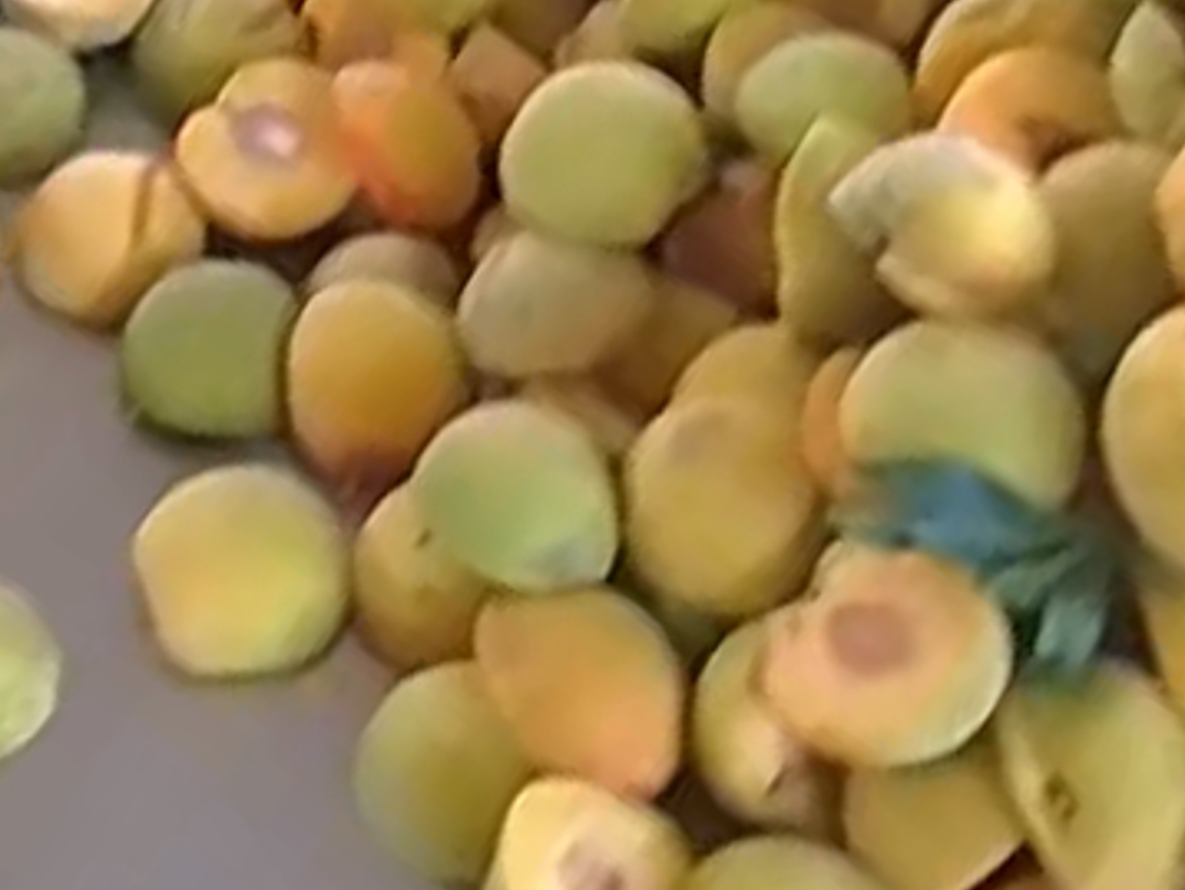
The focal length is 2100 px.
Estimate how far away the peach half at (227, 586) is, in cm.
58.3
